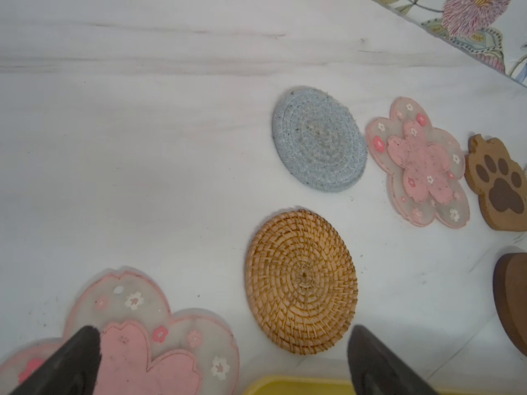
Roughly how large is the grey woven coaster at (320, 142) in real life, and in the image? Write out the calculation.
Physical size ~ 10.7 cm
Opposite edges: (291, 90), (344, 189)
Apparent size = sqrt((344 - 291)**2 + (189 - 90)**2) = 112 px
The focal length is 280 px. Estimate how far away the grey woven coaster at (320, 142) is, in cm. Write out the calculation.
Distance = focal length * physical size / apparent size = 280 * 10.7 / 112 = 26.8 cm
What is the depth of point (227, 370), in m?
0.198
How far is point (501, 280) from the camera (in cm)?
30.8
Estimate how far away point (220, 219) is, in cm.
22.6
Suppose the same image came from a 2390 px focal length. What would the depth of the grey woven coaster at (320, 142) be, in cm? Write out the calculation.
Distance = focal length * physical size / apparent size = 2390 * 10.7 / 112 = 228.3 cm
